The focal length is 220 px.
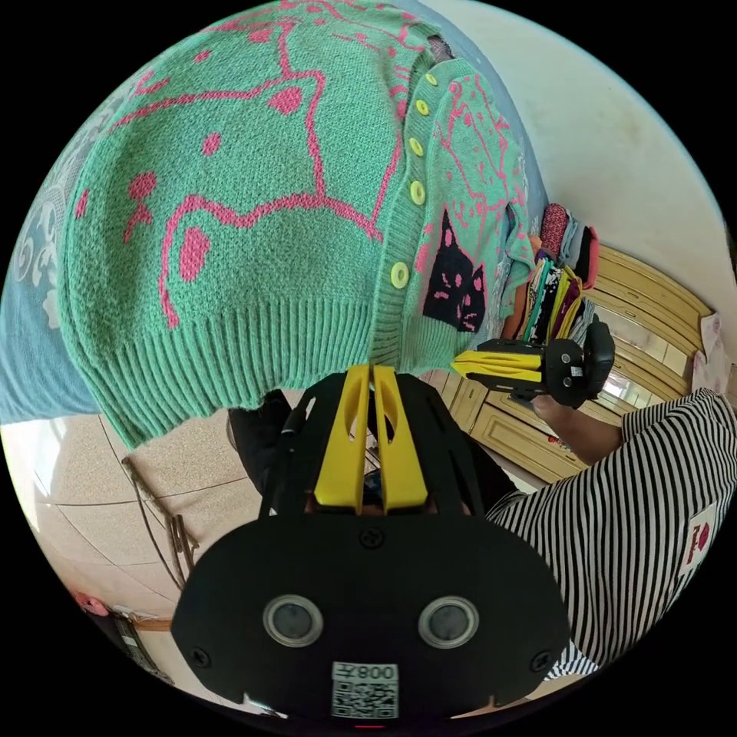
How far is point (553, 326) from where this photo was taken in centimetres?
59.6

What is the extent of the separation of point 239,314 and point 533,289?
88.8 cm

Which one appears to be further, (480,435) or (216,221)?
(480,435)

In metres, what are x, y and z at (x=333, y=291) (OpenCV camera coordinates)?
(-0.029, -0.063, 0.154)

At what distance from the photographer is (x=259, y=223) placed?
9.3 centimetres

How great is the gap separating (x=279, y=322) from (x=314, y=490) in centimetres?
10.7

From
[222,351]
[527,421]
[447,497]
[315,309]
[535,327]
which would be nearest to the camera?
[447,497]

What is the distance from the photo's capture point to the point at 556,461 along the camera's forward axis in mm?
1401

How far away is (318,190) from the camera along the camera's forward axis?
0.109 m

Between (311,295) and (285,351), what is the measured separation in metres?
0.043

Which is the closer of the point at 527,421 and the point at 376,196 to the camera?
the point at 376,196

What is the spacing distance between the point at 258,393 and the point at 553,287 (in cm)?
91.4

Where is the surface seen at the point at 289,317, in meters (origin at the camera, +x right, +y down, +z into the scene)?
(-0.056, -0.039, 0.136)

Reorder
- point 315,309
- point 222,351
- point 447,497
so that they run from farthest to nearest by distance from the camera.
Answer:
point 315,309, point 222,351, point 447,497

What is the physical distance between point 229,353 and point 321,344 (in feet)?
0.235

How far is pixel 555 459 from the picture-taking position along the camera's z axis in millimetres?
1408

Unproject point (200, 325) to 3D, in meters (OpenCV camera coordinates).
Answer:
(-0.093, -0.027, 0.093)

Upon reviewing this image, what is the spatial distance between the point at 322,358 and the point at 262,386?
0.176 ft

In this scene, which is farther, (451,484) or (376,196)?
(376,196)

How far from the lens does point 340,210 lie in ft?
0.418

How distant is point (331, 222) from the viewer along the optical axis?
0.127 m

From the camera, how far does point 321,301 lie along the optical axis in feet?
0.492

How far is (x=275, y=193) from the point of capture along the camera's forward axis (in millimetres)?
91
